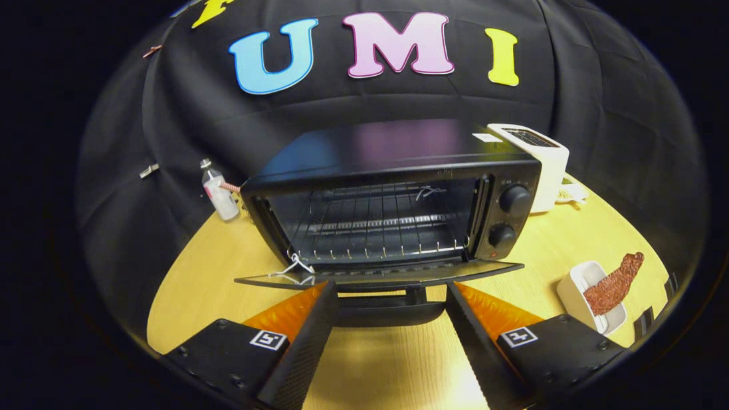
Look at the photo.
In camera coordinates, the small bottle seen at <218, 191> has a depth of 427 mm.
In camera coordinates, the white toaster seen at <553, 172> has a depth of 283 mm.
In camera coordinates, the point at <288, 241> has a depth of 266 mm.
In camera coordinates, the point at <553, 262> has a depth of 236 mm.
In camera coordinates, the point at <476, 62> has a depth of 534 mm.
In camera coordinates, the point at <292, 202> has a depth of 295 mm.
